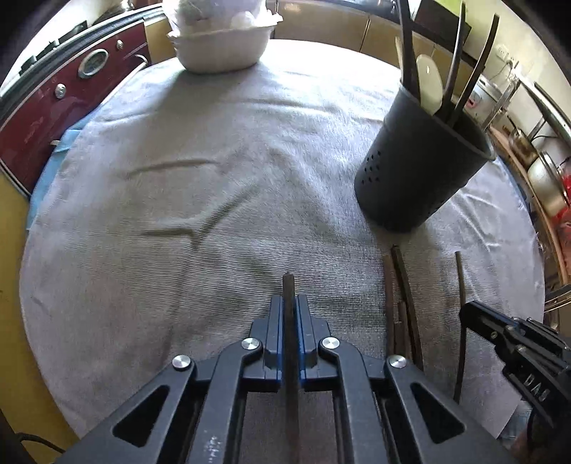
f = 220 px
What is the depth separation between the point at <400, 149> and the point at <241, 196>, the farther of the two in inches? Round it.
Estimated 2in.
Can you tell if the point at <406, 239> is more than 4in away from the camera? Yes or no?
yes
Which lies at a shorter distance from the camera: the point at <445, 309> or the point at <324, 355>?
The nearer one is the point at <324, 355>.
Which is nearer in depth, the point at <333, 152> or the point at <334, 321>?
The closer one is the point at <334, 321>.
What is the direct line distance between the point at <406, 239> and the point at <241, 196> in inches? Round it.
Roughly 6in in a straight line.
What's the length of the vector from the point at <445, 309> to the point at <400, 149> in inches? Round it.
Roughly 5in in a straight line.
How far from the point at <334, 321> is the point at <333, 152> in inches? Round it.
It's about 6in.
